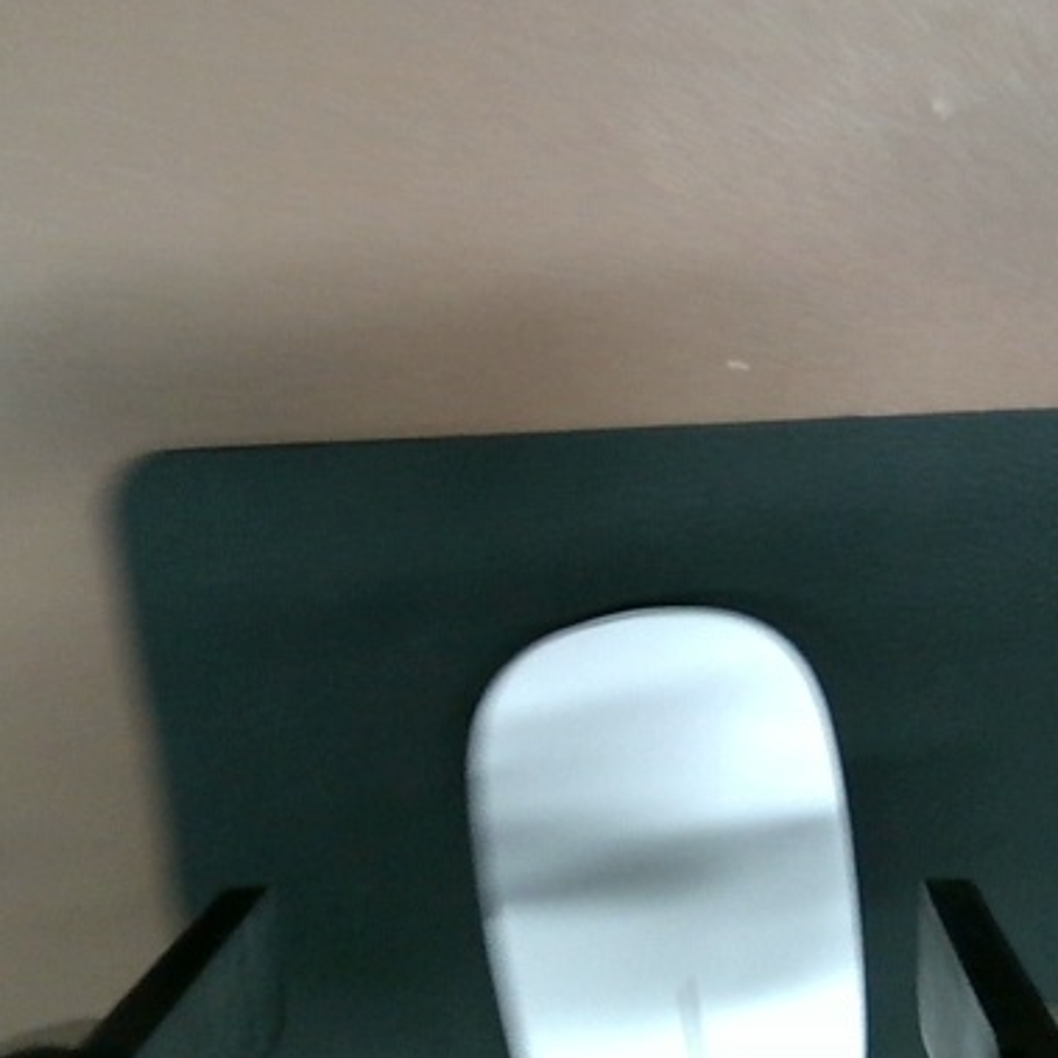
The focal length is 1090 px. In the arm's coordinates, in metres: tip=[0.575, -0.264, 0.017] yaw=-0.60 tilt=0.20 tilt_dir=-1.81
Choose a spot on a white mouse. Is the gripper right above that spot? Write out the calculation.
White mouse: pixel (660, 858)
Where the gripper would land: (604, 876)
Error right in the image ≈ 0.008 m
Error up in the image ≈ 0.002 m
Image right, in the arm's axes = (cos(yaw), sin(yaw)) = (cos(-0.60), sin(-0.60)) = (0.825, -0.565)
Image up, in the arm's axes = (-sin(yaw), cos(yaw)) = (0.565, 0.825)
Move = error right × image right + error up × image up = 0.008 × (0.825, -0.565) + 0.002 × (0.565, 0.825) = (0.008, -0.003) m
Goal = tip + move = (0.575, -0.264) + (0.008, -0.003) = (0.583, -0.267) m
Length of the move = √(0.008² + (-0.003)²) = 0.009 m
Lined up (within 0.02 m)? 0.009 < 0.02, so yes
